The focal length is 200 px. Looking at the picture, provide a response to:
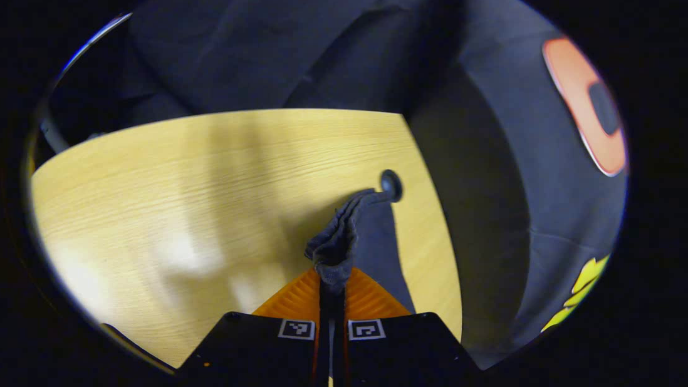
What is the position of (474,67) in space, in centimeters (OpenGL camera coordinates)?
(21.1, 22.3, -20.4)

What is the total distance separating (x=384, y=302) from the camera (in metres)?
0.09

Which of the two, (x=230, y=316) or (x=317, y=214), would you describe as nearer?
(x=230, y=316)

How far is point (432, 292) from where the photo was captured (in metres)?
0.33

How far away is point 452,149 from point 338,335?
0.35m

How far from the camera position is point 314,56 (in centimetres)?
37.9

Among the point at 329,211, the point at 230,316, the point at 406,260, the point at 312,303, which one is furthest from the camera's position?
the point at 406,260

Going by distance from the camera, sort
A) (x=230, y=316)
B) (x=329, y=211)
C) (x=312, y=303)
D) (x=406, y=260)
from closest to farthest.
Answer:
(x=230, y=316)
(x=312, y=303)
(x=329, y=211)
(x=406, y=260)

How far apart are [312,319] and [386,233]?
0.21m

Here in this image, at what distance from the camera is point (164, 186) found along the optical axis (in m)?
0.13

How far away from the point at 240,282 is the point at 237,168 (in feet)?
0.42

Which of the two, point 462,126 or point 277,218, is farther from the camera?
point 462,126

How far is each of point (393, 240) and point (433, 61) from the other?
0.36 metres

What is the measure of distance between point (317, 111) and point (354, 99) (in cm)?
25.2

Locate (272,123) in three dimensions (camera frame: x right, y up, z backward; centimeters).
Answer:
(-8.7, 9.7, -21.9)

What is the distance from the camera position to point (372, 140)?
323mm

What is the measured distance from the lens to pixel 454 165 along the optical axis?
0.32 meters

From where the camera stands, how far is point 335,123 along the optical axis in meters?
0.28

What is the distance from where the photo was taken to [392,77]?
13.92 inches

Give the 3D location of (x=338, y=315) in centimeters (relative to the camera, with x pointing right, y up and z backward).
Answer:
(-0.2, -7.0, -8.3)

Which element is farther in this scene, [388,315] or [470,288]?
[470,288]

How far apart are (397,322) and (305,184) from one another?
0.616 feet

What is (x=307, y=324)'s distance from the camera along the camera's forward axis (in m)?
0.07
